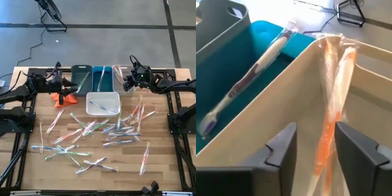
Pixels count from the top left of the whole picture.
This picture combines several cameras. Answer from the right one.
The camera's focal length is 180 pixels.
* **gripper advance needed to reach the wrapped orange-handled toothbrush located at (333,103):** 5.1cm
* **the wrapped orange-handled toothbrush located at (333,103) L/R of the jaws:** Right
